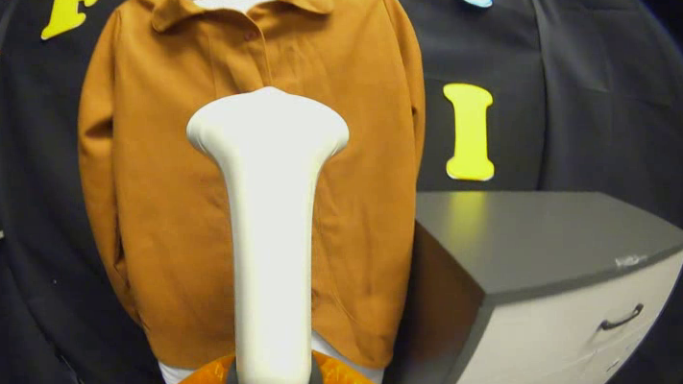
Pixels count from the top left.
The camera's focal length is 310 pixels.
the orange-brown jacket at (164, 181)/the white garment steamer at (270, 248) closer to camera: white garment steamer
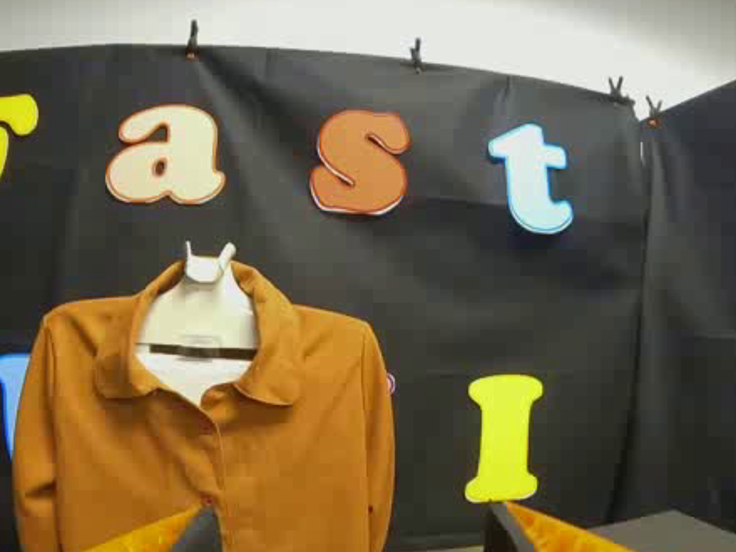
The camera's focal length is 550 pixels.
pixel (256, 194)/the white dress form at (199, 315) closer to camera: white dress form at (199, 315)
